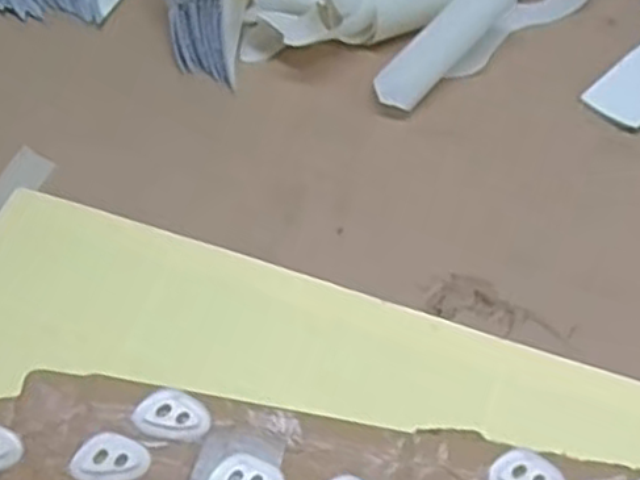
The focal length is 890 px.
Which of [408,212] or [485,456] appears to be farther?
[408,212]

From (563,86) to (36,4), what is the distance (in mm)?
306

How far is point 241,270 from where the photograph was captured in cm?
41.1

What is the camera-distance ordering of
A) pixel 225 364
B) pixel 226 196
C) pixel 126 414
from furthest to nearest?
pixel 226 196 > pixel 225 364 > pixel 126 414

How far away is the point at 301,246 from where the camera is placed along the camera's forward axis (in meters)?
0.43

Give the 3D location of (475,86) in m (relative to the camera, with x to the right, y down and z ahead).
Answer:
(0.086, -0.085, 0.492)

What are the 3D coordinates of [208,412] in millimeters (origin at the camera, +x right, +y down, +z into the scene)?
(-39, 60, 312)

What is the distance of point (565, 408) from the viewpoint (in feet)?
1.31

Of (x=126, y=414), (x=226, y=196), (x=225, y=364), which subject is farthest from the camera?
(x=226, y=196)

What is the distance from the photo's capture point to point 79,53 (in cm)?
50.3

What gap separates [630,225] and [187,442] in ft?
0.84

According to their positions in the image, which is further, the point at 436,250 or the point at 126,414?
the point at 436,250

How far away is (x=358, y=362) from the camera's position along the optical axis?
40.4 centimetres

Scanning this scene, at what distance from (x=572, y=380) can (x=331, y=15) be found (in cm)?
22.8

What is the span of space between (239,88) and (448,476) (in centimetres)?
25.6

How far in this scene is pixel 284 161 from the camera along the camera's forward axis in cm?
46.4

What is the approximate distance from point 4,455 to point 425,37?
309mm

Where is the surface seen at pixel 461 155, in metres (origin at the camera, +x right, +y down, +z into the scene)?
(0.075, -0.044, 0.471)

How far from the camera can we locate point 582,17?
529 mm

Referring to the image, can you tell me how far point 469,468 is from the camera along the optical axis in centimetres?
31.6

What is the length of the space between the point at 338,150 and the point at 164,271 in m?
0.12

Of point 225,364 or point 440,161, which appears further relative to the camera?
point 440,161

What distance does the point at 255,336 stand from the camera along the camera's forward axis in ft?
1.33
